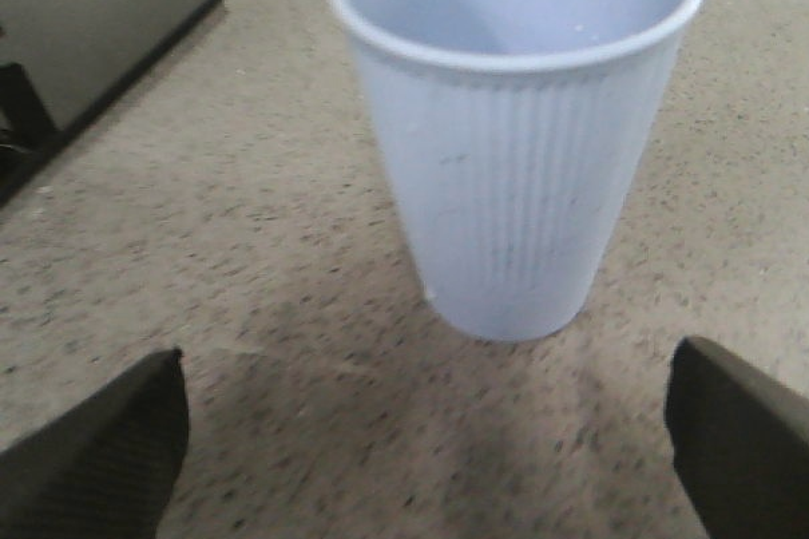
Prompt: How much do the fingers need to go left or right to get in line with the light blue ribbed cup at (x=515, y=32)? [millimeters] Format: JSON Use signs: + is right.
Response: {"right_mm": 22}

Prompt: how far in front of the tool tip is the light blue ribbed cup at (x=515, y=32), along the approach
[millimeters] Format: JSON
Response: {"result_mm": 82}

